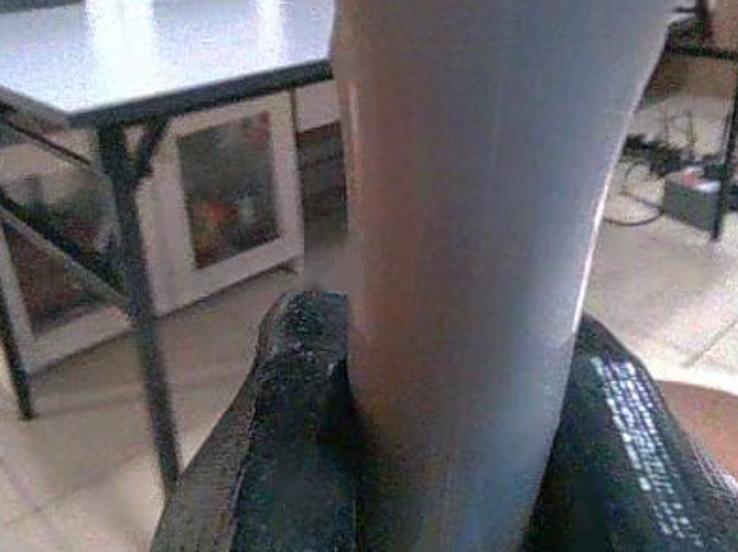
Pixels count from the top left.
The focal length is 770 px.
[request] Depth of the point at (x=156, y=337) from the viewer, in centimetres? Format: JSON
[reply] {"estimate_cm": 78.7}
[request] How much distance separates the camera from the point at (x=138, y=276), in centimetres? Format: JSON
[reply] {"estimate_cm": 75.5}
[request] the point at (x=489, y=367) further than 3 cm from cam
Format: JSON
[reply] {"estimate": true}
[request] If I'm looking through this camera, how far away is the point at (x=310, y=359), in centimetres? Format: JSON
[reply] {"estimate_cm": 7.4}
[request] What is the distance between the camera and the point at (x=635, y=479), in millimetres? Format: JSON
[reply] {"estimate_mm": 63}
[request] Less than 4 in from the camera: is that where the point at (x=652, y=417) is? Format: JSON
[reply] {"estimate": true}
